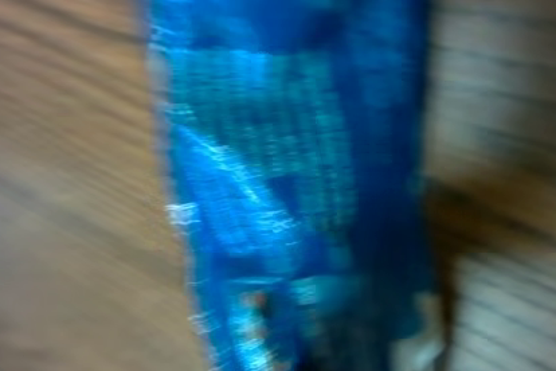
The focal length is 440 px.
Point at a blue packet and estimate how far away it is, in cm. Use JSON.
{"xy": [290, 70], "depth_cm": 8.3}
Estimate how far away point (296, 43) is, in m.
0.08
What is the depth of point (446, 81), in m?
0.09
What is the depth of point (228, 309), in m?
0.09
